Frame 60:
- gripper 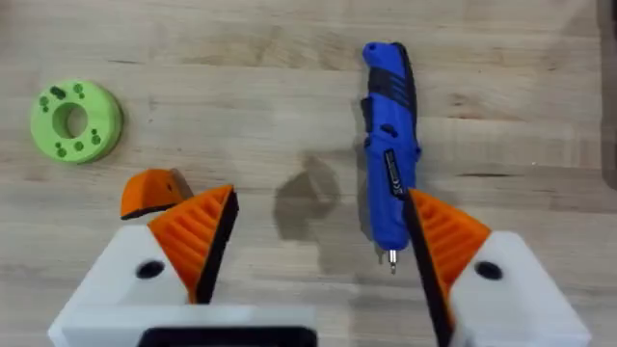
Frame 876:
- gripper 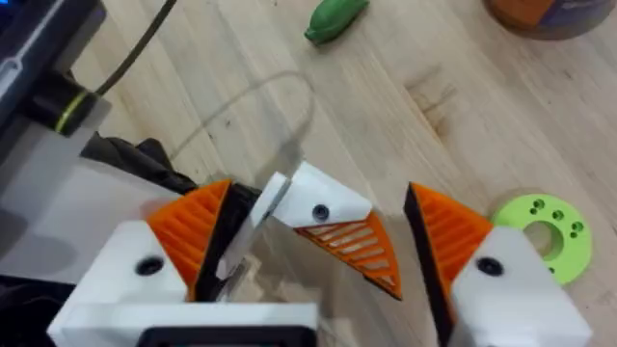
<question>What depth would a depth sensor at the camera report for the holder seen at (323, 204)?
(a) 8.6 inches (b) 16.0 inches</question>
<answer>(a)</answer>
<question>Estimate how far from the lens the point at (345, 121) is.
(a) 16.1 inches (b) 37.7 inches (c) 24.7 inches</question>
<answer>(a)</answer>
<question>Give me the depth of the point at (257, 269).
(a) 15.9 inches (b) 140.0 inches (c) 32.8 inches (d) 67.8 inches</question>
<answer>(a)</answer>
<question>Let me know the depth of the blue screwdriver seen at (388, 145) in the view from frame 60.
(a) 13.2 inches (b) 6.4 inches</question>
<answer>(a)</answer>
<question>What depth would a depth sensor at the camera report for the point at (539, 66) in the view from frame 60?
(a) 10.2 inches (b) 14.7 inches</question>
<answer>(b)</answer>
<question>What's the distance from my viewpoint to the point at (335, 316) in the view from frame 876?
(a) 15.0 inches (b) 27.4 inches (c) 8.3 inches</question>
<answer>(a)</answer>
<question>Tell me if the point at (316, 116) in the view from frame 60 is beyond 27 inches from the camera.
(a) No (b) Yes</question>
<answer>(a)</answer>
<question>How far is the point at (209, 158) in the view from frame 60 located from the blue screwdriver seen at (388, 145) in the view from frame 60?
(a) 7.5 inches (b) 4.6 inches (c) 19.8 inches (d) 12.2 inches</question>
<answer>(a)</answer>
